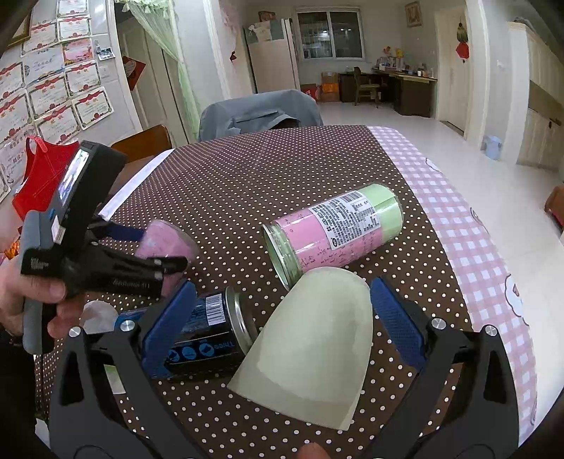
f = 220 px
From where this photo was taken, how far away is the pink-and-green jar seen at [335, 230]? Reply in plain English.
The depth of the pink-and-green jar seen at [335, 230] is 175 mm.
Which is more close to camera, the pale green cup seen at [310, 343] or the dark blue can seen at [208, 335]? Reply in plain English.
Of the pale green cup seen at [310, 343] and the dark blue can seen at [208, 335], the lower depth value goes to the pale green cup.
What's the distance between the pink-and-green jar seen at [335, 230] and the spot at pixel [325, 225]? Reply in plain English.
The real-world distance between the pink-and-green jar seen at [335, 230] and the spot at pixel [325, 225] is approximately 9 mm.
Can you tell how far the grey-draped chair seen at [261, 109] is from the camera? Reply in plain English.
The range from the camera to the grey-draped chair seen at [261, 109] is 768 mm.
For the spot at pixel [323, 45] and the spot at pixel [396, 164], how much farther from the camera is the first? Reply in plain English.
With the spot at pixel [396, 164] set to zero depth, the spot at pixel [323, 45] sits at 3088 mm.
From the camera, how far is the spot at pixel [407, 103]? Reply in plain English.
Relative to the camera, the spot at pixel [407, 103] sits at a depth of 2787 mm.
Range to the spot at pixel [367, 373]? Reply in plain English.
The spot at pixel [367, 373] appears at a camera distance of 130 mm.
